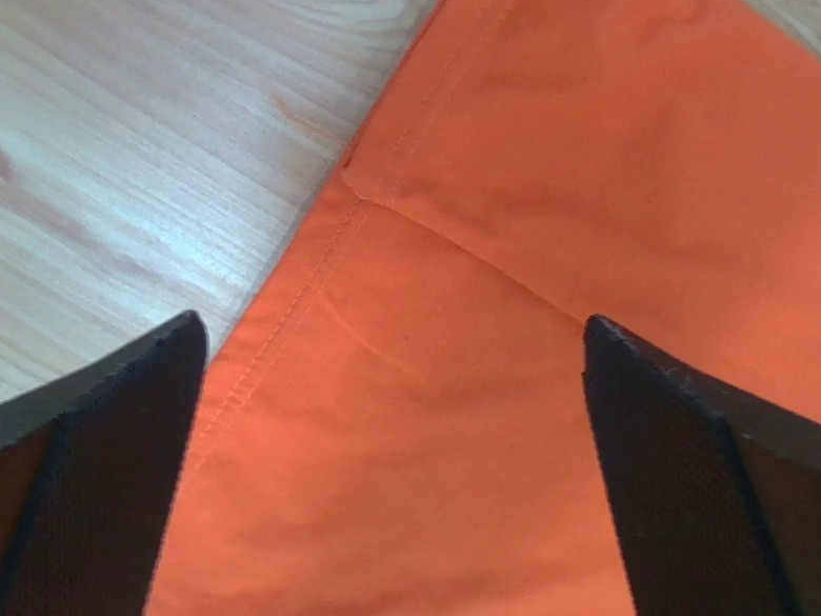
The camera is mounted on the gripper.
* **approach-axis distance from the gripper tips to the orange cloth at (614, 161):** 9.5 cm
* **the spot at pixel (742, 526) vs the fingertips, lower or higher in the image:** lower
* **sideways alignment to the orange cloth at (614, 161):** 7.6 cm to the right
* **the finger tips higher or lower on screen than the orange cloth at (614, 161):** lower
